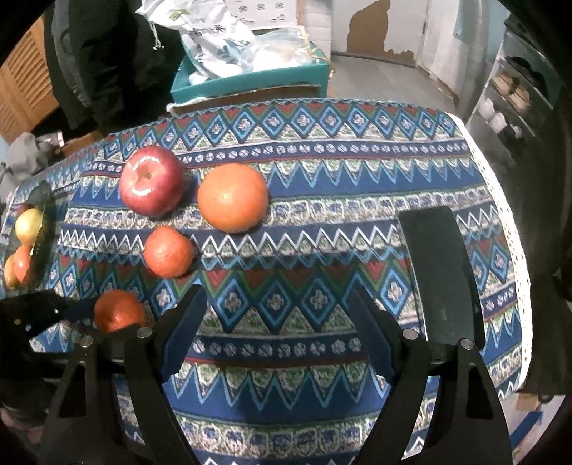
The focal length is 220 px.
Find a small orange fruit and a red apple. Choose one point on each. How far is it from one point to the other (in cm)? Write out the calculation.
Small orange fruit: pixel (233, 192), depth ≈ 16.9 cm
Red apple: pixel (152, 183), depth ≈ 17.5 cm
Gap in the image plane ≈ 8.0 cm
Depth gap = 17.5 - 16.9 = 0.6 cm
Straight-line distance = √(gap in the image plane² + depth gap²) = √(8.0² + 0.6²) = 8.0 cm
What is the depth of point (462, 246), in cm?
16.3
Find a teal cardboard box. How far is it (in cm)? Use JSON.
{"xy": [316, 73], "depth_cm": 37.5}
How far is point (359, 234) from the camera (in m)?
0.20
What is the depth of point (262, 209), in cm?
18.2
